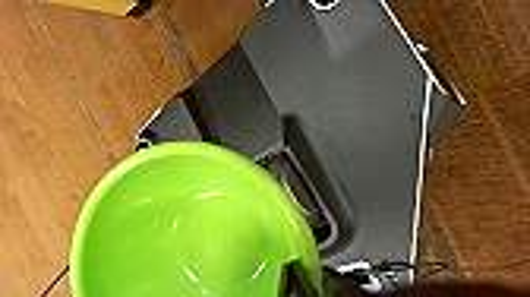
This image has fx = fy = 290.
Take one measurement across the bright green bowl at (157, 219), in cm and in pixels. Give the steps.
Actual size ≈ 11.0 cm
Endpoints: (80, 219), (301, 219)
Size in pixels = 301 − 80 = 221 px
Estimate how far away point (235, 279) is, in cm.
16.0
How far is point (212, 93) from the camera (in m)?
0.632
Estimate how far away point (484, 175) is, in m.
0.632
